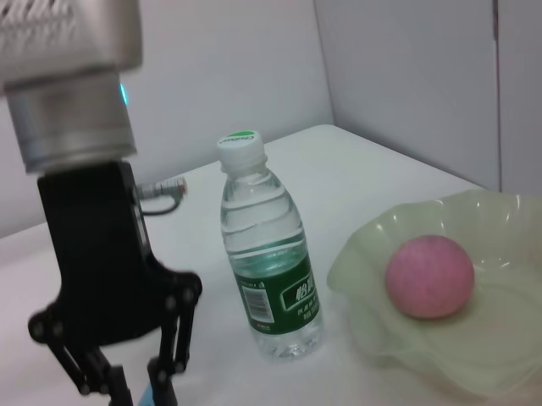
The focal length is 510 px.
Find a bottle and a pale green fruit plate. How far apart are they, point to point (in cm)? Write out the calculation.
Bottle: pixel (267, 271), depth ≈ 36.5 cm
Pale green fruit plate: pixel (440, 325), depth ≈ 40.1 cm
Gap in the image plane ≈ 14.2 cm
Depth gap = 40.1 - 36.5 = 3.6 cm
Straight-line distance = sqrt(gap in the image plane^2 + depth gap^2) = sqrt(14.2^2 + 3.6^2) = 14.6 cm
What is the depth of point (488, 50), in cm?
50.2
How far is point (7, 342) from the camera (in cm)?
50.6
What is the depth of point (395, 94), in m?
0.689
